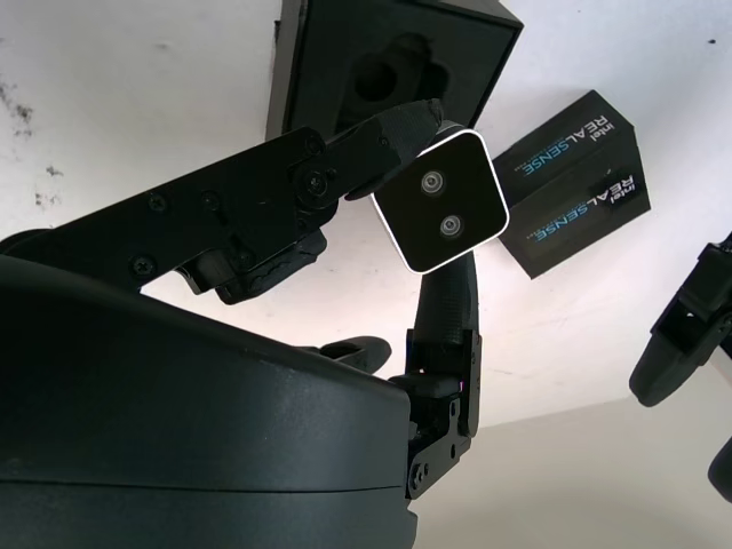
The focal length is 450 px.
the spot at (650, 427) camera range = 43.3 in
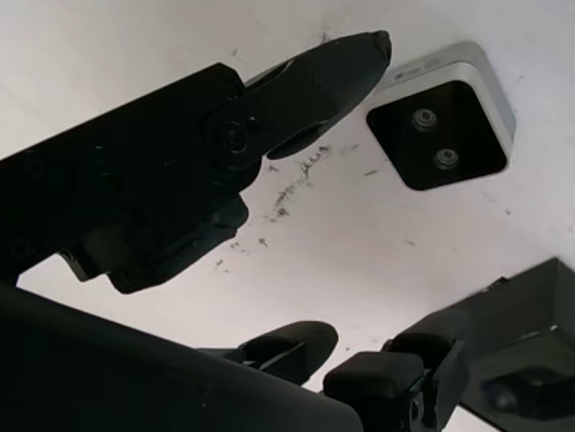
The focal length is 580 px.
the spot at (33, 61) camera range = 10.8 in
